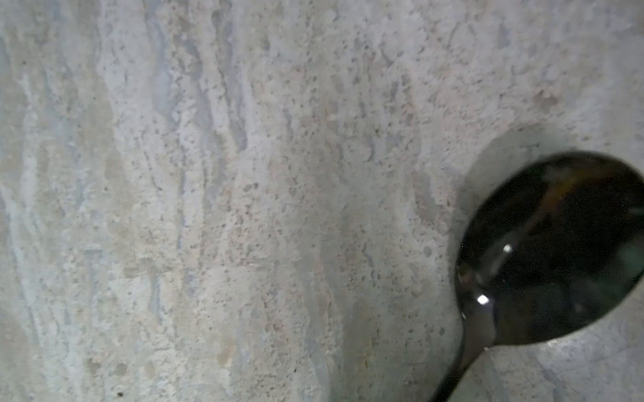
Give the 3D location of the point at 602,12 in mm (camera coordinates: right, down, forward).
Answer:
(65, -41, 65)

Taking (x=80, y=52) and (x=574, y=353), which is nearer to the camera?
(x=574, y=353)

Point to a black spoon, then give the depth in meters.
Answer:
[557, 248], 0.064 meters

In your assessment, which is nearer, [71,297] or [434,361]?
[434,361]

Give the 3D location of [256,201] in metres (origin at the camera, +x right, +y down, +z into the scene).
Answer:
(-0.019, 0.000, 0.100)

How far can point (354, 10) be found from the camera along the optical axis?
3.33 inches

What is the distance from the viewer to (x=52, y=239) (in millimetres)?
130

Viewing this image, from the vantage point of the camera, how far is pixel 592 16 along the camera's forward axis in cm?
6.5

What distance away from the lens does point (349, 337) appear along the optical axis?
95mm

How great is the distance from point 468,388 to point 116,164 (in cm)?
13.1

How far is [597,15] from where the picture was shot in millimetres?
65

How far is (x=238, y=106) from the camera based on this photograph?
98 millimetres

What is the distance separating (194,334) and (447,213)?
0.096 metres

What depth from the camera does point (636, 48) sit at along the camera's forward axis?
0.211 feet

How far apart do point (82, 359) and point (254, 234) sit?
95 millimetres

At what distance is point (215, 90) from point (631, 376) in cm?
14.1

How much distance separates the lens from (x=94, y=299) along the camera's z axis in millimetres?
128
